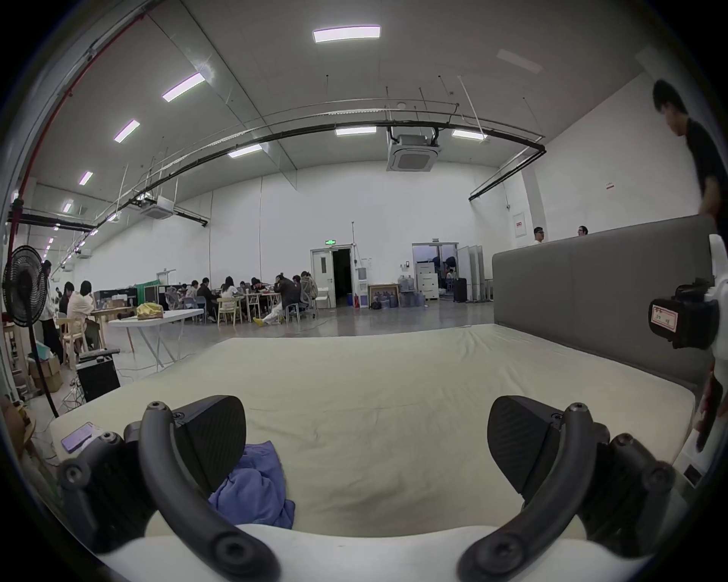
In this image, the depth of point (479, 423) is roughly 0.4 m.
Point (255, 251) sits 7.2 m from the camera.
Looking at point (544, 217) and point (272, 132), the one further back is point (544, 217).
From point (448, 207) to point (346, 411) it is 8.0 m.
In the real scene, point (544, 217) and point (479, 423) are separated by 8.7 m, point to point.
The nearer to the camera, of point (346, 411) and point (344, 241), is point (346, 411).
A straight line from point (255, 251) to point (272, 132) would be 4.2 m long.
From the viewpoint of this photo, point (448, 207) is 7.1 m away.
